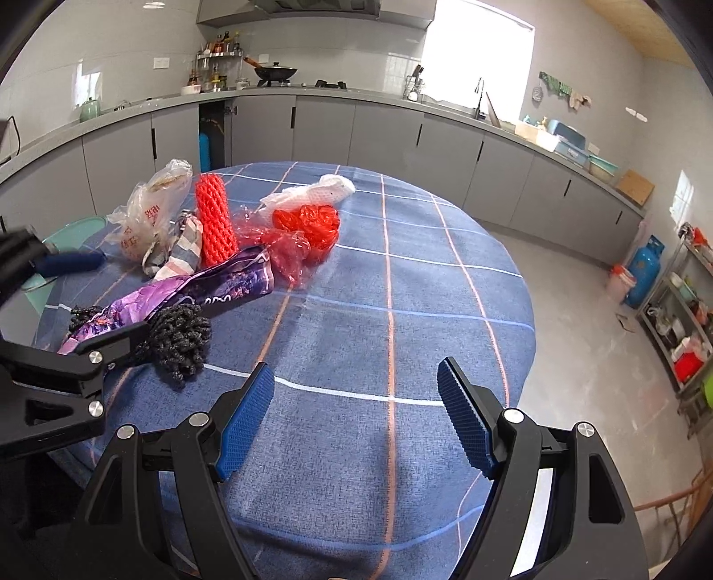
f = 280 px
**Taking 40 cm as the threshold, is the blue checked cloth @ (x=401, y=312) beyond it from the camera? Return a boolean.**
false

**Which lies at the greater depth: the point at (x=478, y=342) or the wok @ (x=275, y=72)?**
the wok @ (x=275, y=72)

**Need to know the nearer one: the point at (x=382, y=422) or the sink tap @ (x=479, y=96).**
the point at (x=382, y=422)

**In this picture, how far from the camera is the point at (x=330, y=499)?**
~10.9 cm

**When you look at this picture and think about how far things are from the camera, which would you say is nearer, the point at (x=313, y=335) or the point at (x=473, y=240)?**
the point at (x=313, y=335)

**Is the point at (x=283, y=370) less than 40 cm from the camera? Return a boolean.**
true

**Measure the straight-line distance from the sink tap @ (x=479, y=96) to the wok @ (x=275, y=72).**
~154.1 cm

